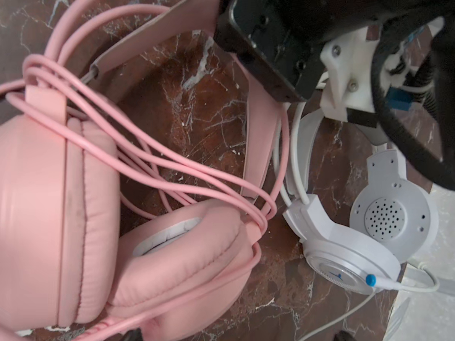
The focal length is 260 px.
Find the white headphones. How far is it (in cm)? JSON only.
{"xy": [356, 255], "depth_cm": 23.4}
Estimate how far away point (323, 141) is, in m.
0.325
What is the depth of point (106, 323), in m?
0.126
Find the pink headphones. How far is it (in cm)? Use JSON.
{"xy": [58, 271], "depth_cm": 10.1}
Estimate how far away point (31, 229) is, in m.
0.097
